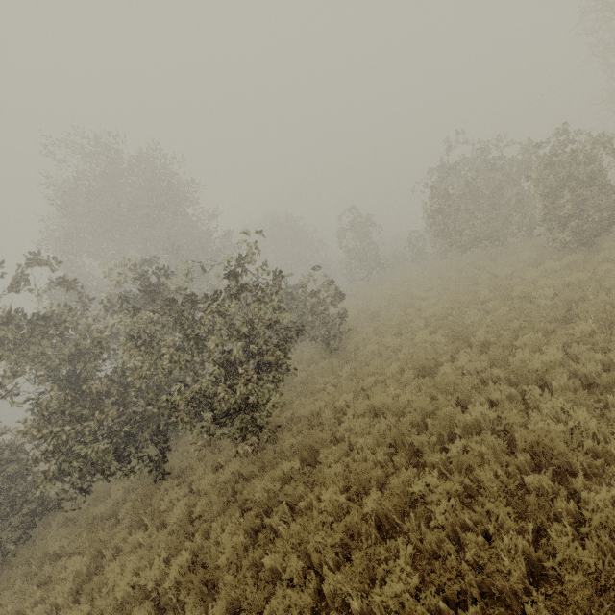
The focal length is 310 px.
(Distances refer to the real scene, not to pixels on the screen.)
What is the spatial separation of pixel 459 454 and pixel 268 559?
378 cm

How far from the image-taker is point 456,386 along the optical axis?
7227mm

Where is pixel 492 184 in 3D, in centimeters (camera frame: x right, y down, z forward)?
(1052, -702, 1748)

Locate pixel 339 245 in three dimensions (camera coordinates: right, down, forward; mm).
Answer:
(3100, -5968, 29609)

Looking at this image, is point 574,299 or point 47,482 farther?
point 574,299

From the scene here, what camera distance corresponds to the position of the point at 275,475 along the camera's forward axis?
22.6 ft

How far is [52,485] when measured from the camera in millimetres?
7895

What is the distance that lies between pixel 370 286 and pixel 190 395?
22429mm

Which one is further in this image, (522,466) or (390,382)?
(390,382)

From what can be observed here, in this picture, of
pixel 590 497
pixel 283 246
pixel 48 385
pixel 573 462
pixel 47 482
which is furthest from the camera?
pixel 283 246

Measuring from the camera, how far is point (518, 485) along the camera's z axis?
4406mm

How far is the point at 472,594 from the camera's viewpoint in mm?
3680

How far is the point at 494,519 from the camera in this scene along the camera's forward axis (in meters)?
4.06

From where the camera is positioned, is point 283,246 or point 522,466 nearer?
point 522,466

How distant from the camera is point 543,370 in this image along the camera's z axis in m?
6.31

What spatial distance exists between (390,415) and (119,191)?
22.1 meters

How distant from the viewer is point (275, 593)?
486 cm

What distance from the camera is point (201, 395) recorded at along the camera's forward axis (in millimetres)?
8188

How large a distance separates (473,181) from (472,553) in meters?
18.3

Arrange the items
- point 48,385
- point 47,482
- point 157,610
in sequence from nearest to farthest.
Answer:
point 157,610, point 47,482, point 48,385

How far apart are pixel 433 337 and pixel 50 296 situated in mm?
20320

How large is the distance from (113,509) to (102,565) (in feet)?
6.51

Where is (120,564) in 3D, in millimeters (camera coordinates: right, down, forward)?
(-4022, 5532, 6617)
